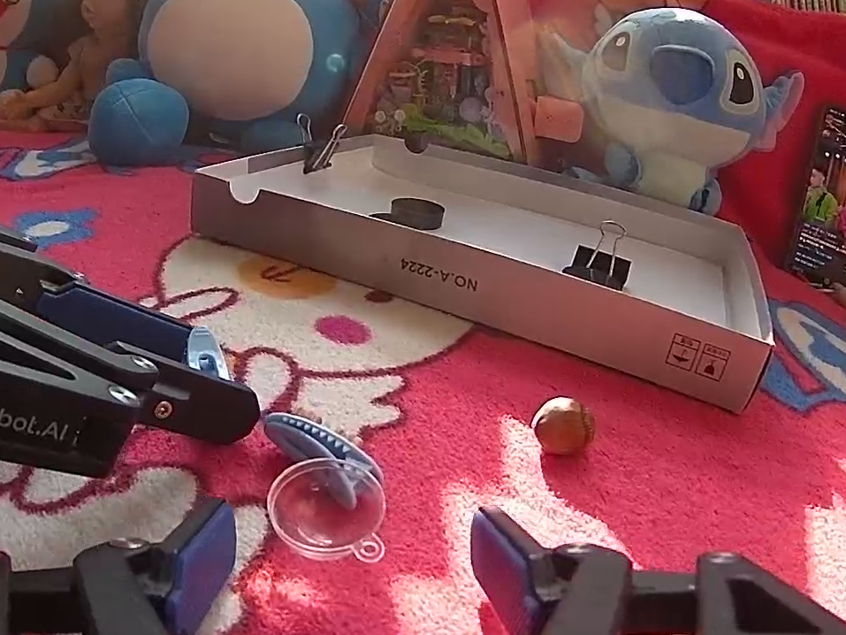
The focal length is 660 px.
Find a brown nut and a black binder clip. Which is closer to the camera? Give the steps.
Brown nut: pixel (564, 426), depth: about 21.3 cm
Black binder clip: pixel (599, 264), depth: about 36.0 cm
Comparison: 21.3 < 36.0
Closer: brown nut
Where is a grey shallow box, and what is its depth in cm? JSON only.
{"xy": [456, 286], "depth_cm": 29.2}
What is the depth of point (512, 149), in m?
0.485
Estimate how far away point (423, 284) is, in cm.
30.0
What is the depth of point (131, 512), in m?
0.169
